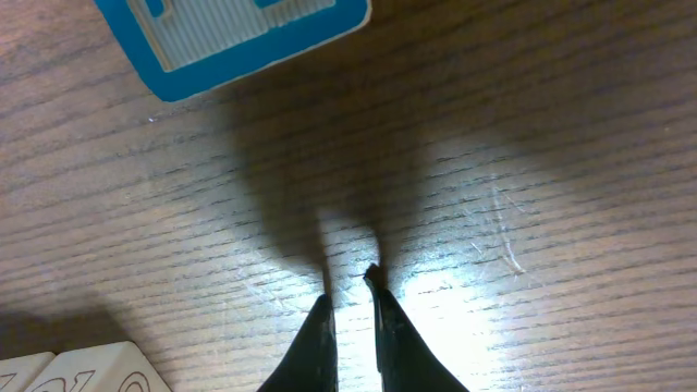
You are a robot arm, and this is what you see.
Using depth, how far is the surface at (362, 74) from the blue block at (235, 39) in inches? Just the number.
1.4

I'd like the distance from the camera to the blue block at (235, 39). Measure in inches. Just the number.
1.6

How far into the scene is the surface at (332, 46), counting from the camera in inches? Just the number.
2.7

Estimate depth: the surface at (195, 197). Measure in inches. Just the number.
3.4

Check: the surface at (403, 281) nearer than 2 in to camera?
no

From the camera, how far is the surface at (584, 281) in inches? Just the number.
3.6

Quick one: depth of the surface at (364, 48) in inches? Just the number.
2.7

